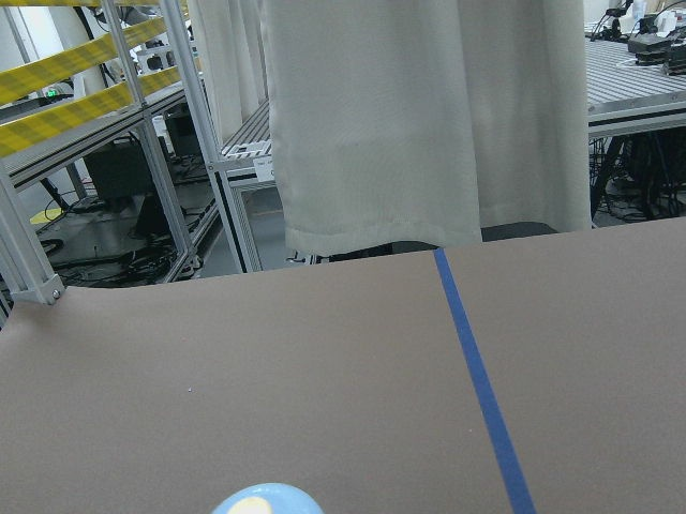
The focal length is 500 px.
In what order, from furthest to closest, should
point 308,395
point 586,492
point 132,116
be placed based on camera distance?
point 132,116, point 308,395, point 586,492

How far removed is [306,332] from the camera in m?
0.39

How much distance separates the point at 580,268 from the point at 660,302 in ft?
0.23

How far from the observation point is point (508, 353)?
1.075ft

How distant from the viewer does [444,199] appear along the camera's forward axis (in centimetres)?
100.3

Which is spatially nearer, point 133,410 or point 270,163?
point 133,410

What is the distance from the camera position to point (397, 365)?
0.34m

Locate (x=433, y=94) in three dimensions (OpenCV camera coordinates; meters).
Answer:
(0.167, -0.304, 0.918)

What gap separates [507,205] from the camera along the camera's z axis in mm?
1049

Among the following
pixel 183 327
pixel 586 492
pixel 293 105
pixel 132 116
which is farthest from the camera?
pixel 132 116

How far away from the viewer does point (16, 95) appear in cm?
137.8

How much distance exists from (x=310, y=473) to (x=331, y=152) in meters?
0.79

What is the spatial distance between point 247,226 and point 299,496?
36.57 inches

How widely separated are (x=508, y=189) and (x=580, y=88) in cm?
23.6

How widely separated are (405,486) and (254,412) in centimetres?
11.1

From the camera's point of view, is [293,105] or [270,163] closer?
[293,105]

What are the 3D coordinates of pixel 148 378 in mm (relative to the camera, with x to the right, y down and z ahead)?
(-143, 88, 366)

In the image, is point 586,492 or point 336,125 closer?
point 586,492

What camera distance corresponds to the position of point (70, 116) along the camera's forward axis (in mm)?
1586

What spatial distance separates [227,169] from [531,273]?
0.76 m

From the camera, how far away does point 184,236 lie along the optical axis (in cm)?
226.1

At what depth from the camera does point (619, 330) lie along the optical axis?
1.084 ft

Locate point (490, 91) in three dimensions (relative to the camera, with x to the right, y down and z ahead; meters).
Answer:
(0.279, -0.318, 0.944)
